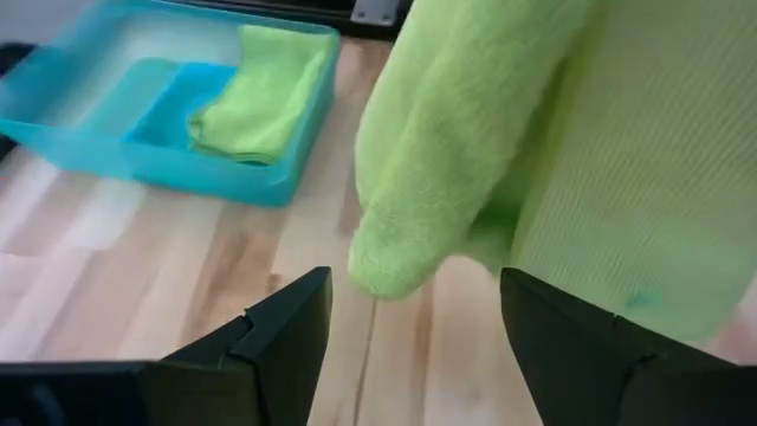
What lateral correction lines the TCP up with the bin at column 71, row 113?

310 millimetres to the left.

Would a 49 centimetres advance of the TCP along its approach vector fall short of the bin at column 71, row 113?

No.

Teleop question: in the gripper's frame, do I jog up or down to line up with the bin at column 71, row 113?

Up.

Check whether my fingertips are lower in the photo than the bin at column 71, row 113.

Yes.

